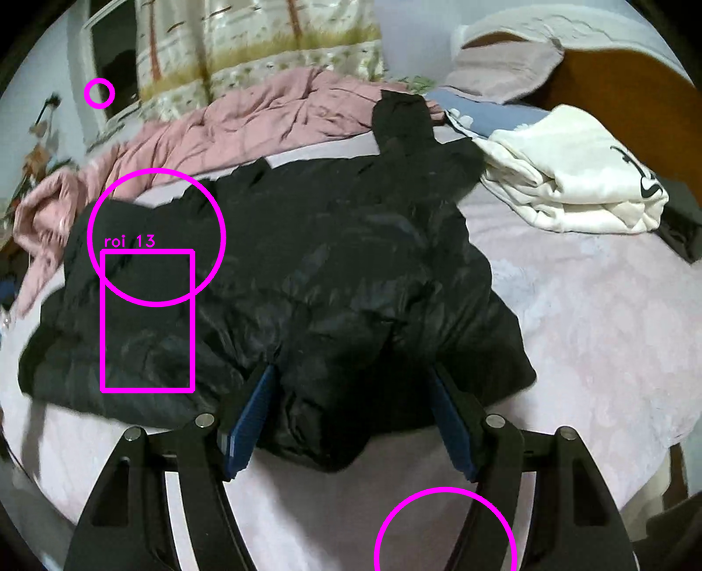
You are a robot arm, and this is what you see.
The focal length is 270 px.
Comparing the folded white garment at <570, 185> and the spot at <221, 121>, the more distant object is the spot at <221, 121>.
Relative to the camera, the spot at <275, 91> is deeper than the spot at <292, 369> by 51.4 cm.
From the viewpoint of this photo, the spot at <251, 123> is 55.1 cm away.
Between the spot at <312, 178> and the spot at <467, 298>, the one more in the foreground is the spot at <467, 298>.
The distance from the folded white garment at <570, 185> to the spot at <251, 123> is 68.2 cm.
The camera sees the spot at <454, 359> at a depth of 11.6 cm.
